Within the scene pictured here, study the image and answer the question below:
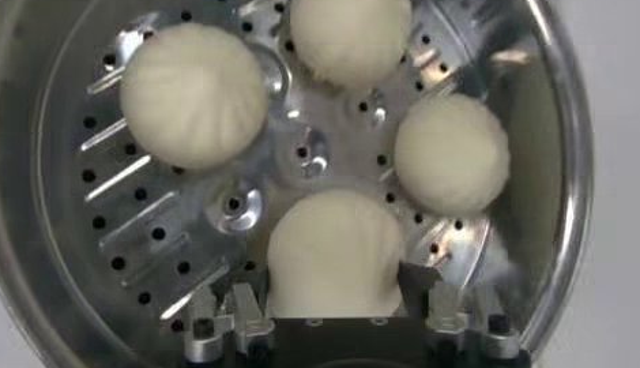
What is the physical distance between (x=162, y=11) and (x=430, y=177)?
0.589ft

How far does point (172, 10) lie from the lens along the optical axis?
250 mm

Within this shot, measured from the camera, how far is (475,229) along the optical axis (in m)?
0.29

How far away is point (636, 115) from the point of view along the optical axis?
445 millimetres

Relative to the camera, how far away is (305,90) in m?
0.27

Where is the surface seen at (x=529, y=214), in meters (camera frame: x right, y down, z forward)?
(0.125, 0.018, 0.269)

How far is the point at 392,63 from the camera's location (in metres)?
0.26

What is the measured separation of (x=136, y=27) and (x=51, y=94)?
0.192 ft

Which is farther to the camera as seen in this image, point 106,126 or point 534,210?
point 534,210

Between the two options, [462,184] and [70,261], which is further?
[462,184]

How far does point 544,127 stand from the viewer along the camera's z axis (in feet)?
0.87

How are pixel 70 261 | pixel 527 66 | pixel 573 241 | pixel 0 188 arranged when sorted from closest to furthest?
1. pixel 0 188
2. pixel 70 261
3. pixel 573 241
4. pixel 527 66

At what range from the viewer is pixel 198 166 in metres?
0.23

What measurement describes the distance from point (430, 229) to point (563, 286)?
0.267 ft

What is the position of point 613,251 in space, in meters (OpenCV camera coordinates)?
(0.300, 0.069, 0.460)

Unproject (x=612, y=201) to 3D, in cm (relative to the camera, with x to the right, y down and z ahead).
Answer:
(29.8, 1.7, 45.8)

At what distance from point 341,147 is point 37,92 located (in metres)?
0.16

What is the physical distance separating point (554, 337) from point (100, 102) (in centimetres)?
48.8

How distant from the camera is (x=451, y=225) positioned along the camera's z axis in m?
0.29

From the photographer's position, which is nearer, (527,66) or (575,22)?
(527,66)

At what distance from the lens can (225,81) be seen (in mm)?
214

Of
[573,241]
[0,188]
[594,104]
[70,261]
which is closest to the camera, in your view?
[0,188]

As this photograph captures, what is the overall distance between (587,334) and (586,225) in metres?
0.29
